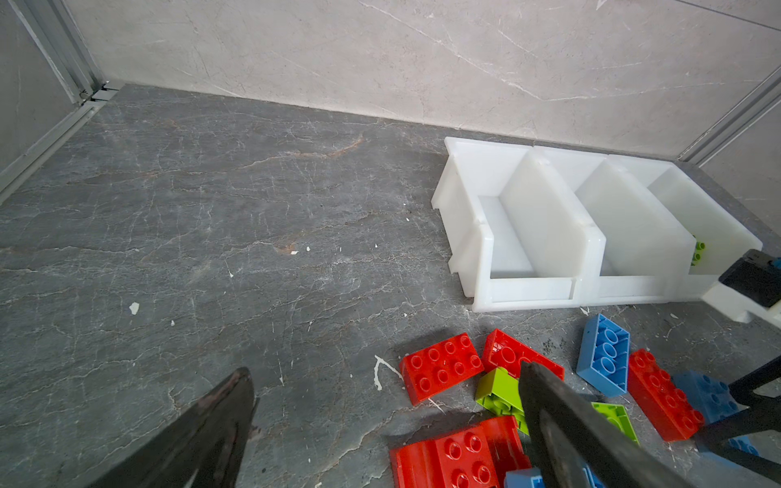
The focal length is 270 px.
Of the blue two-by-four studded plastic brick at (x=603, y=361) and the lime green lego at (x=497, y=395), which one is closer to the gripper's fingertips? the lime green lego
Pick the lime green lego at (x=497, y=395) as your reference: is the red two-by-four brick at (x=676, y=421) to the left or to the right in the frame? right
